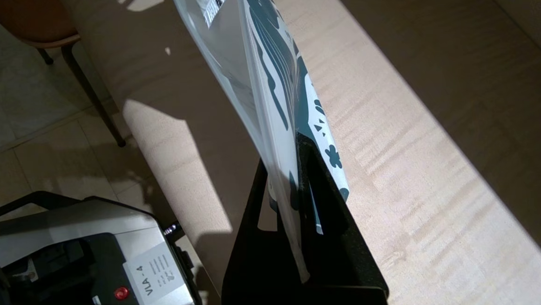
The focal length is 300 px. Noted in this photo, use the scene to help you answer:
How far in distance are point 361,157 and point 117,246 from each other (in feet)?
1.97

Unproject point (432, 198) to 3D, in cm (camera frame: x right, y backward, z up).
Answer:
(11.9, -22.4, -3.4)

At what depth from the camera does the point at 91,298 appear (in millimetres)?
611

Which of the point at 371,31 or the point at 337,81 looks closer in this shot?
the point at 337,81

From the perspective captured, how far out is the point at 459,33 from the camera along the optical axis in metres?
0.28

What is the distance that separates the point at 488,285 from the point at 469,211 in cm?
5.0

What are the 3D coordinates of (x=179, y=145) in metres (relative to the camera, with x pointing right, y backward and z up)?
(-0.065, -0.213, 0.005)

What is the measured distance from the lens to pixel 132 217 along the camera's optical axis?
0.65 meters

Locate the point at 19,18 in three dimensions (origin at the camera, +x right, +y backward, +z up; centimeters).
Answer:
(-46.4, -53.5, 24.6)

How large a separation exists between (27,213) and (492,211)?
0.84 meters

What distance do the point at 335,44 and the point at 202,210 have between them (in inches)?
6.87

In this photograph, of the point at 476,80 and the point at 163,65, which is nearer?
the point at 163,65

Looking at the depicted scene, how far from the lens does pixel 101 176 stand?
90.6 cm

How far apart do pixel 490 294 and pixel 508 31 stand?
0.24 meters

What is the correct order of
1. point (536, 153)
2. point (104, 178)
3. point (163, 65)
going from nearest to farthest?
point (163, 65)
point (536, 153)
point (104, 178)

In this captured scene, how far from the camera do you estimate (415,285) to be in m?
0.20

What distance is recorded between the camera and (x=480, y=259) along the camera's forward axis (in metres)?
0.21

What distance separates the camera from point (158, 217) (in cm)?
87.7

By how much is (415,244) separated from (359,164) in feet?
0.22

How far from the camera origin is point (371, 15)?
0.893 feet

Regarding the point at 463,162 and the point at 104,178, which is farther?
the point at 104,178

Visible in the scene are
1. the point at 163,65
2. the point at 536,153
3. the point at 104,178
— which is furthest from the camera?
the point at 104,178

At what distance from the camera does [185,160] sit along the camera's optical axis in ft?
0.69
